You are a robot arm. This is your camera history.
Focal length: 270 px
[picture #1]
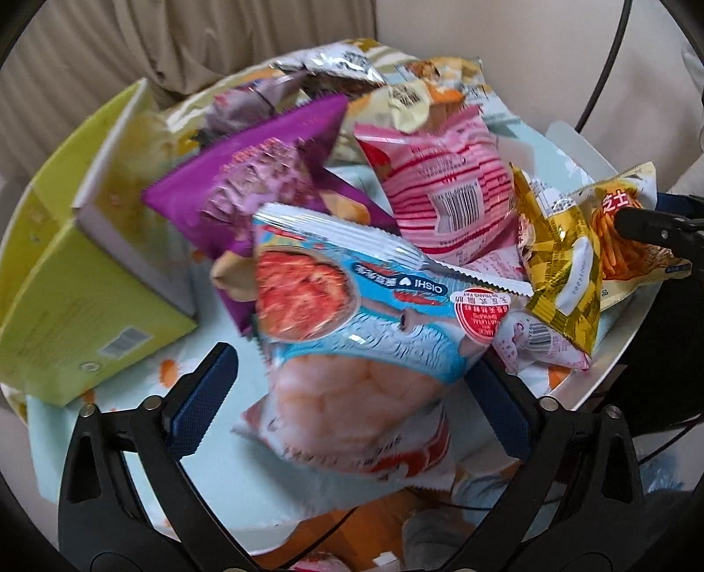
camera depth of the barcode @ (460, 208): 13.6 centimetres
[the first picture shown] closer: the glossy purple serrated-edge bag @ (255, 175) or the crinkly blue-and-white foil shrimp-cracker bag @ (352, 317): the crinkly blue-and-white foil shrimp-cracker bag
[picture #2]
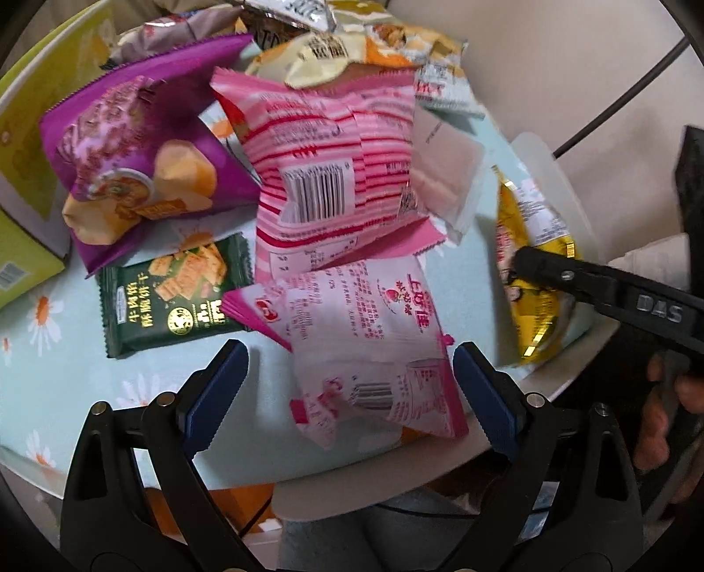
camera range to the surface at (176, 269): 12.0 centimetres
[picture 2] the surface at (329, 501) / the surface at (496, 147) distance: 29.2 centimetres
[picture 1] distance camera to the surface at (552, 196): 13.3 centimetres
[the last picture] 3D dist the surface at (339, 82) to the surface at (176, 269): 12.3 centimetres
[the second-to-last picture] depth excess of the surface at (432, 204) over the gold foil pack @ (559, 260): 3.3 centimetres
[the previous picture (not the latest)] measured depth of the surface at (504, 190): 14.2 centimetres
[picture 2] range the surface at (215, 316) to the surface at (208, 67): 11.8 centimetres
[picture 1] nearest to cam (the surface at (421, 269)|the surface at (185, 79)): the surface at (421, 269)
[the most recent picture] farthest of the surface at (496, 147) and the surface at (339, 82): the surface at (496, 147)
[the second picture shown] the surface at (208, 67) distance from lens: 8.4 centimetres
